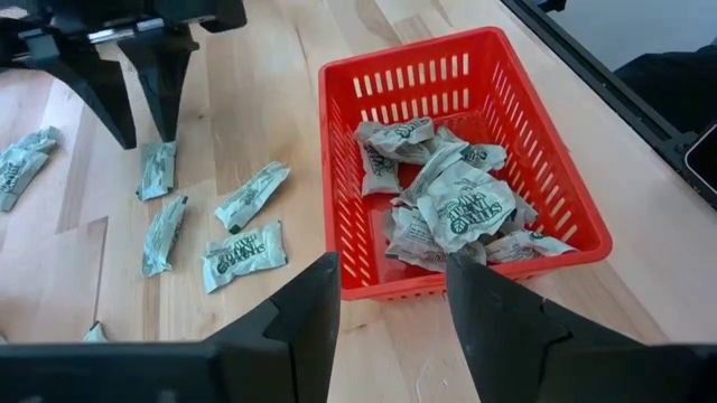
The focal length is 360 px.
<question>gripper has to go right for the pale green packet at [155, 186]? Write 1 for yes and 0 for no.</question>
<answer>0</answer>
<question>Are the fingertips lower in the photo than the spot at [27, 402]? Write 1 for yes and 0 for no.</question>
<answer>0.</answer>
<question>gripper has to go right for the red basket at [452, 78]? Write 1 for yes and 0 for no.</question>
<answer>1</answer>
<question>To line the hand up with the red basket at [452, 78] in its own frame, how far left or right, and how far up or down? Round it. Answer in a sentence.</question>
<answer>The gripper should go 2 inches to the right and 2 inches up.</answer>
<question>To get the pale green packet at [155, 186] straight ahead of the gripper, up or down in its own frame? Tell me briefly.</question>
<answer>It's down.</answer>
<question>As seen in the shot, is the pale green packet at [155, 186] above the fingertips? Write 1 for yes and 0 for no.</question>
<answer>1.</answer>
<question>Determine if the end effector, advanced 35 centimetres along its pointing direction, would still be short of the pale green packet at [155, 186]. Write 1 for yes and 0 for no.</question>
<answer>0</answer>
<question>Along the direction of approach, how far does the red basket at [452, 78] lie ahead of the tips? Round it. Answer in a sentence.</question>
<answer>Counting only the direction the gripper points, the red basket at [452, 78] is ahead of the jaw tips by 6 inches.</answer>
